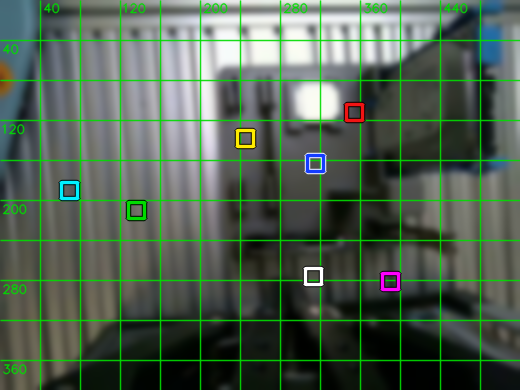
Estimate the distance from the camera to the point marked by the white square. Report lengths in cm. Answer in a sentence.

The z-distance from the camera to the point marked by the white square is 38.3 cm.

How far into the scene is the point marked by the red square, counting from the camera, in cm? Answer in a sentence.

The camera depth at the point marked by the red square is 36.7 cm.

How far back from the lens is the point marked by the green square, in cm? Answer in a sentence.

The point marked by the green square appears at a camera distance of 35.3 cm.

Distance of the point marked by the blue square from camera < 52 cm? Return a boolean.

true

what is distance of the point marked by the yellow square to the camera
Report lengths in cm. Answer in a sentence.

The camera sees the point marked by the yellow square at a depth of 35.4 cm.

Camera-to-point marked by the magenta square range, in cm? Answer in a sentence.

Looking through the camera, the point marked by the magenta square is about 39.3 cm away.

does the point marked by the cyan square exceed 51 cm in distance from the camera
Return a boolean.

false

